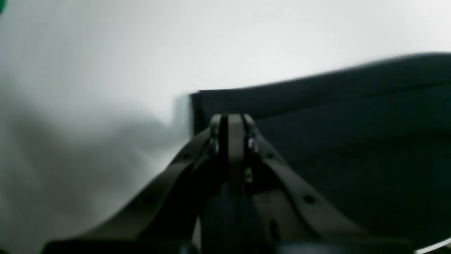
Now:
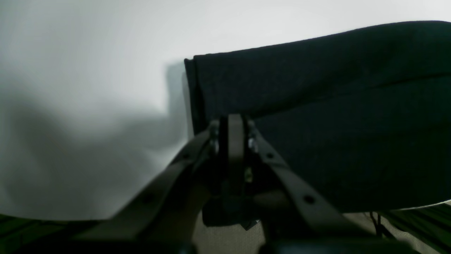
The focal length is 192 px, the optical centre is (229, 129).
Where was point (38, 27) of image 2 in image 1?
[38, 86]
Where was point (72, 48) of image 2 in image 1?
[69, 105]
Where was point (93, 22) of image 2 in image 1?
[90, 82]
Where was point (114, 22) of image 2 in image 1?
[110, 83]
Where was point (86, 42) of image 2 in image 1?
[83, 101]
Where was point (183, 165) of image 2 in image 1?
on the gripper
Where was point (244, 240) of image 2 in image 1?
out of view
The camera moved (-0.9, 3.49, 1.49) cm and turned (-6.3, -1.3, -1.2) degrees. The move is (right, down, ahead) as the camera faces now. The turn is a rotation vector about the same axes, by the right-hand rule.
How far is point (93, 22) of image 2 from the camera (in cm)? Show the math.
Match in image 1: (90, 82)
Lens distortion: small
Without the rotation = (90, 82) rotated by (6.3, 1.3, 1.2) degrees = (93, 57)
Shift in y = 57 - 22 = 35 px
Pixels from centre = 57 - 129 = -72 px
Depth = (focal length × move down - pixels from centre × move ahead) / shift = (192 × 3.49 - (-72) × 1.49) / 35 = (670.08 - (-107.28)) / 35 = 777.36 / 35 = 22.2 cm
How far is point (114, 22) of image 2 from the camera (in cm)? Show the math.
Match in image 1: (110, 83)
Lens distortion: small
Without the rotation = (110, 83) rotated by (6.3, 1.3, 1.2) degrees = (113, 58)
Shift in y = 58 - 22 = 36 px
Pixels from centre = 58 - 129 = -71 px
Depth = (focal length × move down - pixels from centre × move ahead) / shift = (192 × 3.49 - (-71) × 1.49) / 36 = (670.08 - (-105.79)) / 36 = 775.87 / 36 = 21.6 cm
